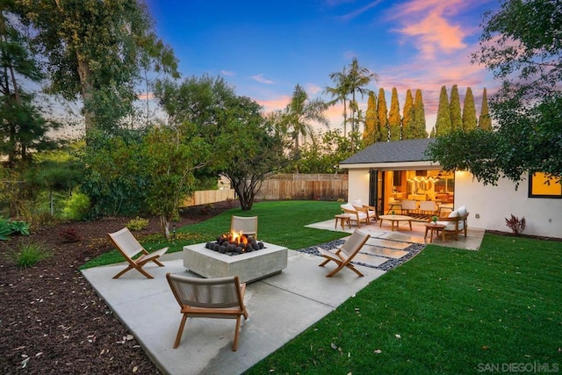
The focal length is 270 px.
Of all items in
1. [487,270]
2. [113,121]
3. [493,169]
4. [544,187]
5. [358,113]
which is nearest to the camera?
[487,270]

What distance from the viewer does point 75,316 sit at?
3.65m

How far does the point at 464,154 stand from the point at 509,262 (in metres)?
2.86

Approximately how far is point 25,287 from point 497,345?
688 centimetres

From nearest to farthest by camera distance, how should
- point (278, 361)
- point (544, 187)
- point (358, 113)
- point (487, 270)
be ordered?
point (278, 361) → point (487, 270) → point (544, 187) → point (358, 113)

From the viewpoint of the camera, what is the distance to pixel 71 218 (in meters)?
11.1

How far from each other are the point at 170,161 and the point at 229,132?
3221 millimetres

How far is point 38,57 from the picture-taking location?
43.0ft

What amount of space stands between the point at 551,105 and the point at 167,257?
7601 millimetres

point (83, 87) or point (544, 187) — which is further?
point (83, 87)

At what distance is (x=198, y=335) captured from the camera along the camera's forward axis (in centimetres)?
312

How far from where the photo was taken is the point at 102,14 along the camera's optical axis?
1264 centimetres

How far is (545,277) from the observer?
5.21 metres

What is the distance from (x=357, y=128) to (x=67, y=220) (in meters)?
24.1

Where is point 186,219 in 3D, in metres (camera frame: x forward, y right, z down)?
(13.13, -4.59, 1.58)

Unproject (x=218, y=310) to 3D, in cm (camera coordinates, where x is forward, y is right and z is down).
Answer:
(307, -71, 140)

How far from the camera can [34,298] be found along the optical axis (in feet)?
13.7

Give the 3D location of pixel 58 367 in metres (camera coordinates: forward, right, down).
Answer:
(2.66, -2.19, 1.77)

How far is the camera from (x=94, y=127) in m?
11.8

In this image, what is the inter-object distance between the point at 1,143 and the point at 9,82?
8.83 feet

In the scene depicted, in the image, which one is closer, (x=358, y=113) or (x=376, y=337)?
(x=376, y=337)

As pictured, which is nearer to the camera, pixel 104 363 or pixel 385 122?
pixel 104 363

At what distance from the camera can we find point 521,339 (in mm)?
3104
